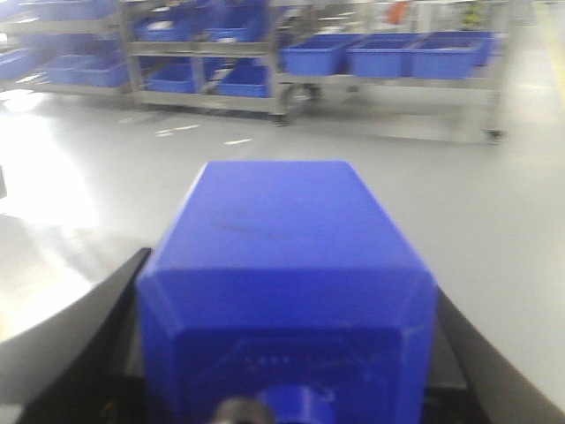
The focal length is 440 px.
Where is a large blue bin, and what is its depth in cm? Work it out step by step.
Pixel: (285, 295)
Edges: (138, 292), (435, 292)
Span in pixels = 435 − 138 = 297 px
Real span ≈ 4.9 cm
Depth = focal length × real span ÷ span in pixels = 440 × 4.9 ÷ 297 = 7.3 cm
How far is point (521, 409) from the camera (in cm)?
6.5
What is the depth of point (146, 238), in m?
2.085
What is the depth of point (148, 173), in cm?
272.6
